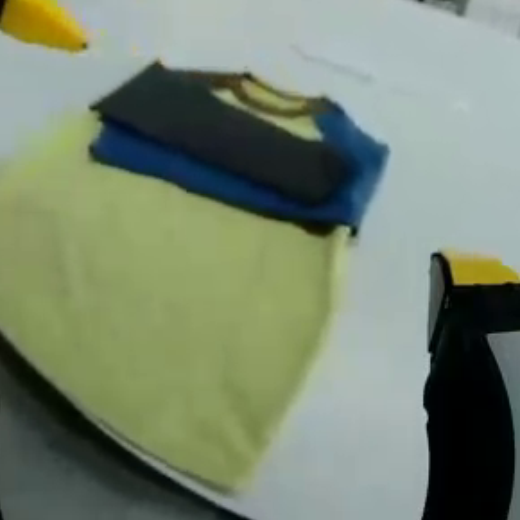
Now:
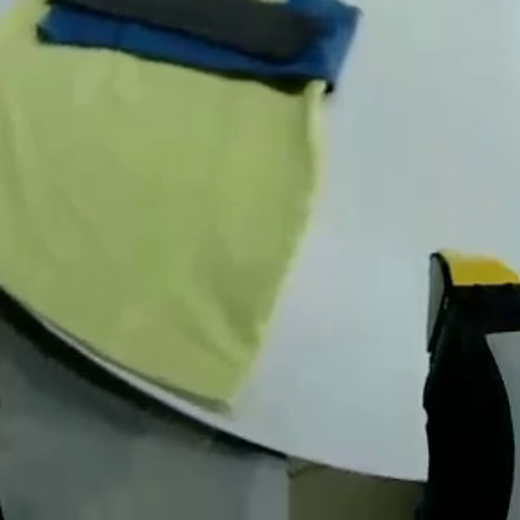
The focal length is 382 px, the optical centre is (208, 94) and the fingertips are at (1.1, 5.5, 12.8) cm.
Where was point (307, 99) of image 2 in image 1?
[332, 243]
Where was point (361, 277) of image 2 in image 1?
[362, 395]
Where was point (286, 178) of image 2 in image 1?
[306, 314]
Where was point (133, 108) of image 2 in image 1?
[174, 240]
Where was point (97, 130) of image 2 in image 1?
[142, 257]
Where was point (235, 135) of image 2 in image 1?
[264, 275]
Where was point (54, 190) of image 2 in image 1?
[100, 309]
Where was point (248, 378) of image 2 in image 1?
[256, 471]
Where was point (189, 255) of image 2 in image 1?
[215, 372]
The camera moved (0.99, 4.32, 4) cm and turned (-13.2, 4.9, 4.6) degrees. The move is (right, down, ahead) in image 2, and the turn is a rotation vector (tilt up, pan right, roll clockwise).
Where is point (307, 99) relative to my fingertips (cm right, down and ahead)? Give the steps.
Match in image 1: (332, 243)
Lens distortion: too large to triangulate
Estimated depth: about 28.7 cm
Right of the camera: about 7.6 cm
Down from the camera: about 0.4 cm
From the fingertips = (right, down, depth) - fingertips = (7.6, 0.4, 28.7) - (1.1, 5.5, 12.8) = (6.5, -5.1, 15.9) cm
Between the fingers? no
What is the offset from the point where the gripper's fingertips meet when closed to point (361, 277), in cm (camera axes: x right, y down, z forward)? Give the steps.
Match in image 1: (362, 395)
Lens distortion: too large to triangulate
Estimated depth: about 19.0 cm
Right of the camera: about 8.8 cm
Down from the camera: about 10.6 cm
From the fingertips = (right, down, depth) - fingertips = (8.8, 10.6, 19.0) - (1.1, 5.5, 12.8) = (7.7, 5.1, 6.2) cm
Between the fingers? no
